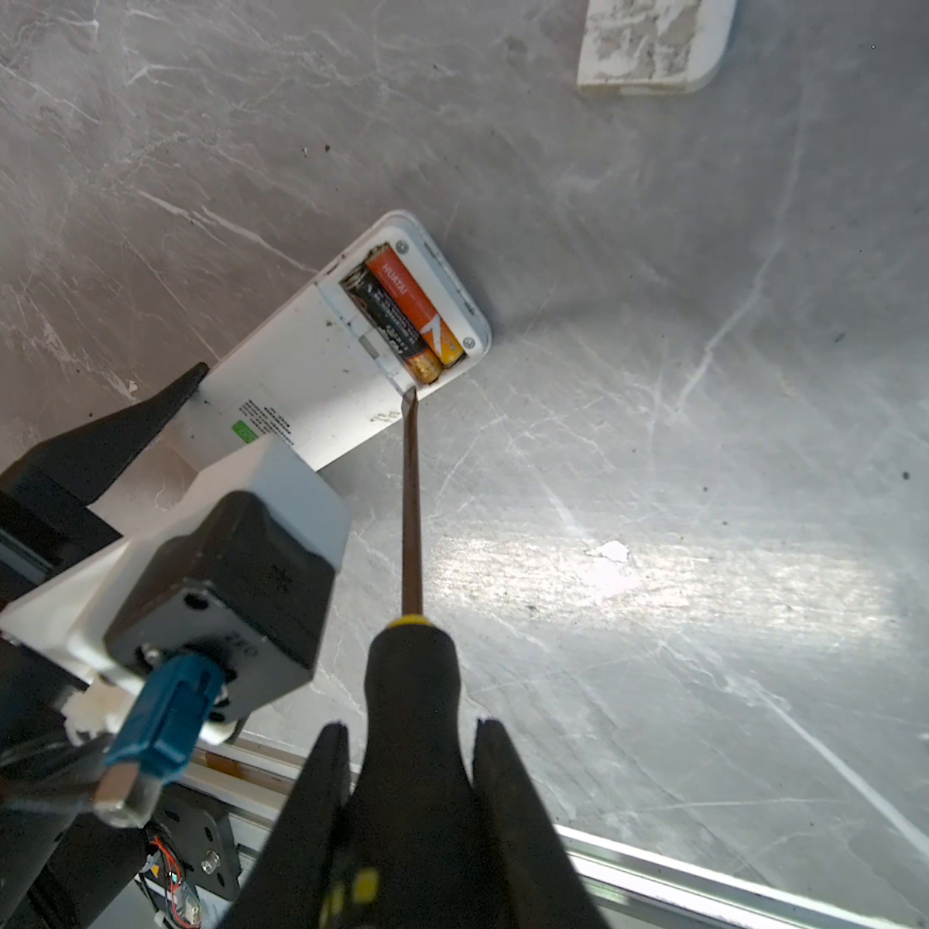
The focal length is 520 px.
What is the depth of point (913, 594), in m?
0.15
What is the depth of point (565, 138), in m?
0.16
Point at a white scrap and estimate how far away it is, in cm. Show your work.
Position in the image: (654, 43)
Edge pixels: (582, 46), (725, 46)
Span in pixels = 725 - 582 = 143 px
Actual span ≈ 3.6 cm
Depth = focal length · actual span / span in pixels = 520 · 3.6 / 143 = 13.1 cm
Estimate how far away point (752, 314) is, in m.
0.15
